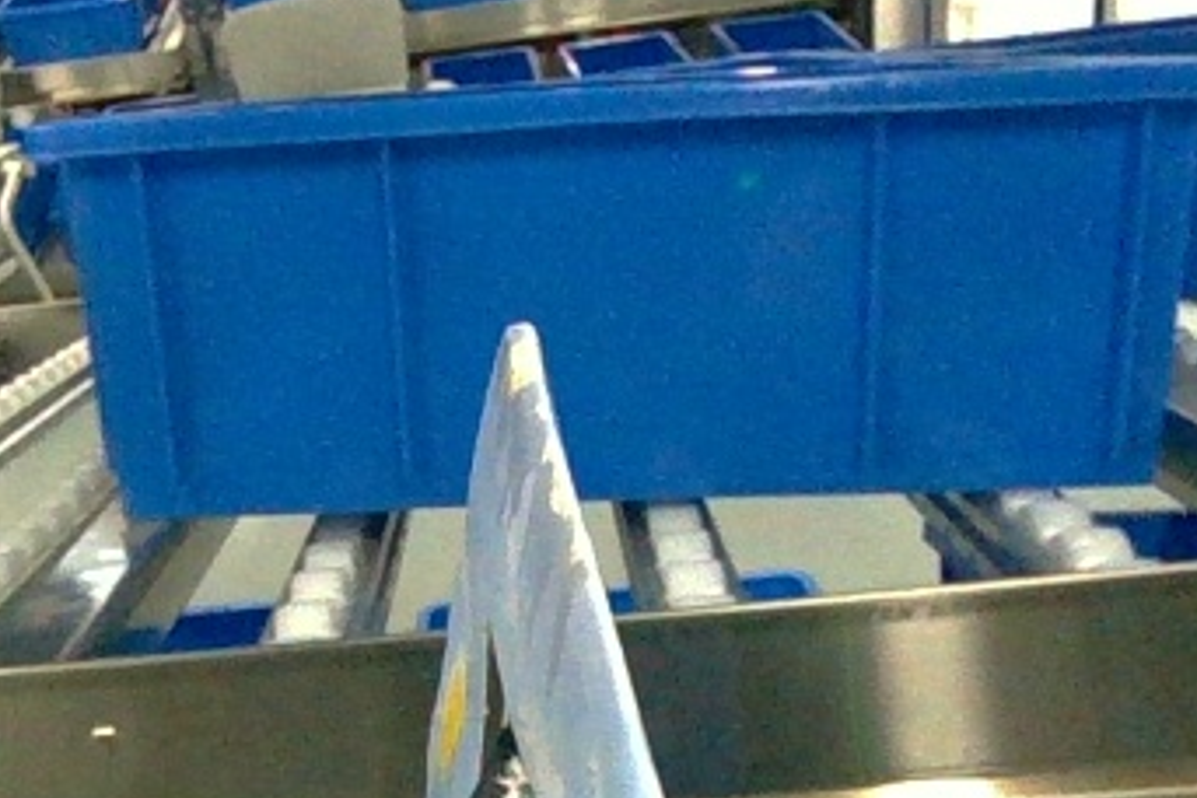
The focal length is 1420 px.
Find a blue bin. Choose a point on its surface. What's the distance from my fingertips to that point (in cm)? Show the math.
Where the fingertips would meet: at (539, 782), depth ≈ 10.0 cm
Blue bin: at (435, 218), depth ≈ 57.3 cm
Forward = object depth − fingertip depth = 57.3 − 10.0 = 47.3 cm
Right of the fingertips ≈ -0.1 cm
Down from the fingertips ≈ -12.2 cm
Straight-line distance = √(forward² + right² + down²) = √(47.3² + (-0.1)² + (-12.2)²) = 48.8 cm
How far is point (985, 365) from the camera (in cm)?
58.2
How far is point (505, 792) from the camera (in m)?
0.083
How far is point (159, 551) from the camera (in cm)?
65.4
